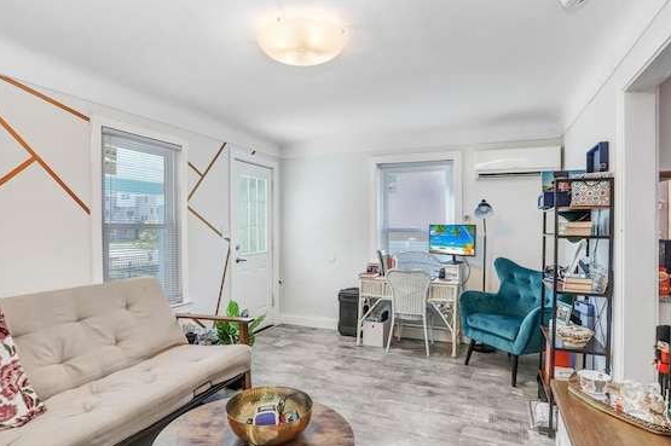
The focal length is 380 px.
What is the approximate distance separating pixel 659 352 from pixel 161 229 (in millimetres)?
3239

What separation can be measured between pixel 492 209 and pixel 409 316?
1418mm

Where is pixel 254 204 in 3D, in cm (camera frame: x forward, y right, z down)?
(456, -98, -22)

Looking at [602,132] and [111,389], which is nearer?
[111,389]

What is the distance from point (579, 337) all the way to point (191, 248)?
3.05 m

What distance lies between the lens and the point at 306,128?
13.9 feet

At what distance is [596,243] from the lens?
2558mm

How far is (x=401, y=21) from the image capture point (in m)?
1.96

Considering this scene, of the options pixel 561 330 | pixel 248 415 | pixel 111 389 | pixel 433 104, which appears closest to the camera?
pixel 248 415

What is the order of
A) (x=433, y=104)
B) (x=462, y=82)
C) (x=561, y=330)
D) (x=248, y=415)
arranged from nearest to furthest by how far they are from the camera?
(x=248, y=415) → (x=561, y=330) → (x=462, y=82) → (x=433, y=104)

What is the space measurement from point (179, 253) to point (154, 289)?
2.09 ft

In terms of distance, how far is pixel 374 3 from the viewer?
1791mm

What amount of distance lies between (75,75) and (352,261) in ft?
10.8

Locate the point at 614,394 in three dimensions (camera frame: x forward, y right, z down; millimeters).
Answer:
(1302, 934, 576)

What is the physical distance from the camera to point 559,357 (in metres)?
2.61

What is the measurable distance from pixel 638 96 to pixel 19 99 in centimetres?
344

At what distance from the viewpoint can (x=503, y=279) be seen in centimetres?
364

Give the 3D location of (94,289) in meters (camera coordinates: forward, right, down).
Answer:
(2.41, -1.56, 0.43)

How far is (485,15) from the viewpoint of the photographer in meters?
1.92

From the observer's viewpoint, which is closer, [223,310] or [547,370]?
[547,370]

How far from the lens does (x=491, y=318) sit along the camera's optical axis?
3368mm

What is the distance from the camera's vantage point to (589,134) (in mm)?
2762
